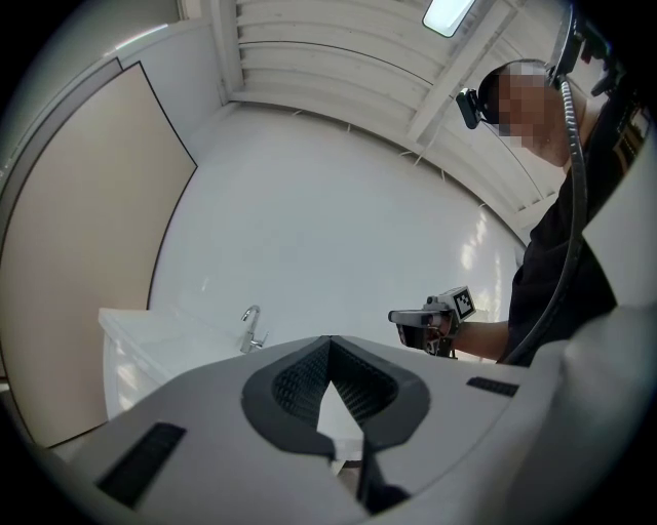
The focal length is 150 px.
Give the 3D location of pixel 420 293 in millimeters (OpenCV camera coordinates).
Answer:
(642, 228, 989)

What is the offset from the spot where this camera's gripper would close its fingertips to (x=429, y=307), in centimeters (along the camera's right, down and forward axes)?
(23.2, 5.6, 21.5)

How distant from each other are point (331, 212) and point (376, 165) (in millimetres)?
702

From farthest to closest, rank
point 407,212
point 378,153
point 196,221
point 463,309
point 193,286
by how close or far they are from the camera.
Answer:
point 378,153 > point 407,212 > point 196,221 > point 193,286 > point 463,309

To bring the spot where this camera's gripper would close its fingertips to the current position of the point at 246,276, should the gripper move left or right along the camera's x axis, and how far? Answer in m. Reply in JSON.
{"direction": "left", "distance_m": 0.483}

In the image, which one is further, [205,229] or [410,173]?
[410,173]

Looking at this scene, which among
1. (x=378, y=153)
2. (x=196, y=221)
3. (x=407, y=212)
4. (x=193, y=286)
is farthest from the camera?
(x=378, y=153)

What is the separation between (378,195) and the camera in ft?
3.73

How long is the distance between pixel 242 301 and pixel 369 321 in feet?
2.45

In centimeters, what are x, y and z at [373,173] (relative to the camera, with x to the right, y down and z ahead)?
(37.5, -75.3, 119.3)

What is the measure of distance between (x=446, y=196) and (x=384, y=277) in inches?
47.71

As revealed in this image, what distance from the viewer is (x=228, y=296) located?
0.78 m

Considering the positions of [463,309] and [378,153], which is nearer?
[463,309]

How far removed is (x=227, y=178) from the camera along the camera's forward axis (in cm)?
95.0

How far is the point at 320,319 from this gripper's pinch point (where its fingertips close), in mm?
787

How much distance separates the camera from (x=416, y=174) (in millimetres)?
1306

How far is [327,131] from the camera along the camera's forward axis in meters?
1.25

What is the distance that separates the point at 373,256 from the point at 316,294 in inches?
17.38

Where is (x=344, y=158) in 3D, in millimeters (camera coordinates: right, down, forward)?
(130, -890, 1184)

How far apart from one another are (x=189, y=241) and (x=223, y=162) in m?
0.69

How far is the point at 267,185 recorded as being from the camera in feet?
3.26

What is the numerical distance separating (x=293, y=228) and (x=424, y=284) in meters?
0.99

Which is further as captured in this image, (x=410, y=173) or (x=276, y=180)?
(x=410, y=173)

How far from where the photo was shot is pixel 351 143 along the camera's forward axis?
4.138 ft

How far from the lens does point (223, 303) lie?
2.524 feet

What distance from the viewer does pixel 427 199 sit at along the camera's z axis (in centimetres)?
124.0

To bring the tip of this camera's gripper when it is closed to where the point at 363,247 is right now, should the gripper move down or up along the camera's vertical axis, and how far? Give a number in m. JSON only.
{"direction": "up", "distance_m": 0.146}
